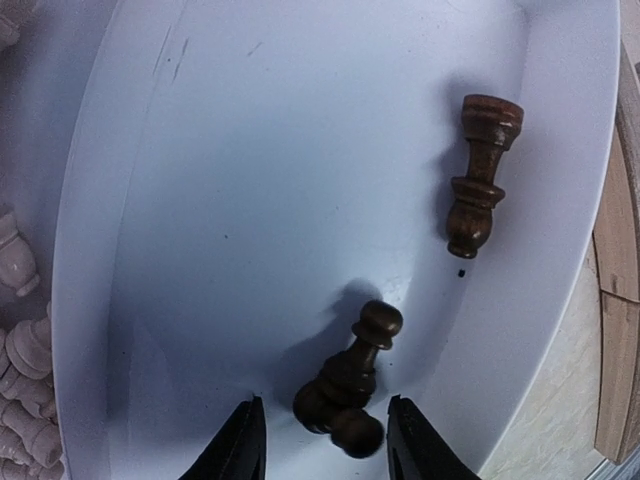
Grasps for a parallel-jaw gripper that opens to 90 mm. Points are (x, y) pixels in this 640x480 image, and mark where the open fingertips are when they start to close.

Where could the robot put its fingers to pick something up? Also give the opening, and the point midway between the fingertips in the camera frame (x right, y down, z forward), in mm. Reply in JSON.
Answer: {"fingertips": [[323, 443], [387, 274]], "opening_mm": 57, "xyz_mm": [9, 36, 93]}

